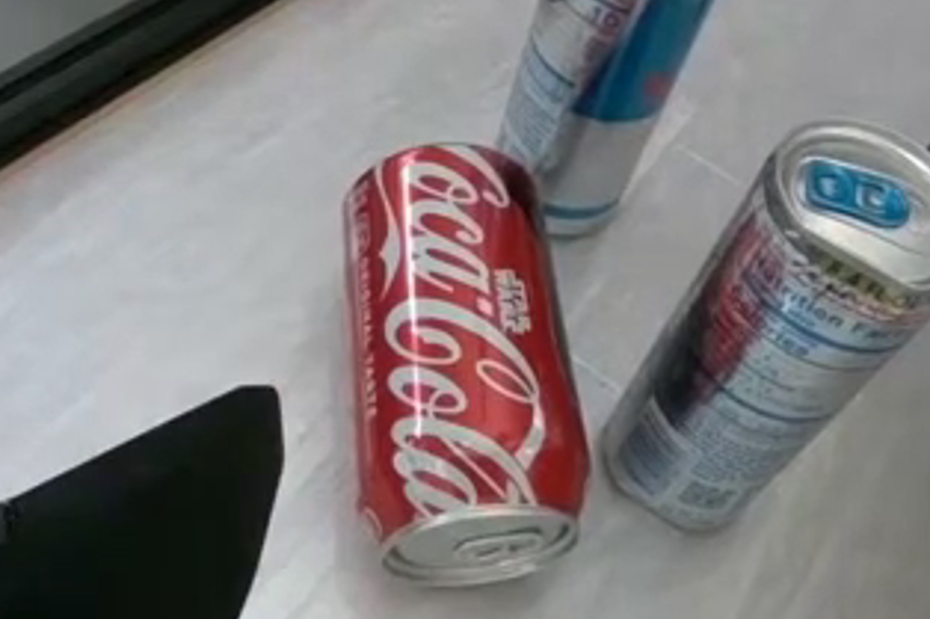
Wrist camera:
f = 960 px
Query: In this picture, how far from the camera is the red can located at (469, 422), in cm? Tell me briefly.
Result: Along the camera's viewing axis, the red can located at (469, 422) is 24.1 cm out.
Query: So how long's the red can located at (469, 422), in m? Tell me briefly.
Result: In real life, the red can located at (469, 422) is about 0.125 m long.
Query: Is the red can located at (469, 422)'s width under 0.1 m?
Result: yep
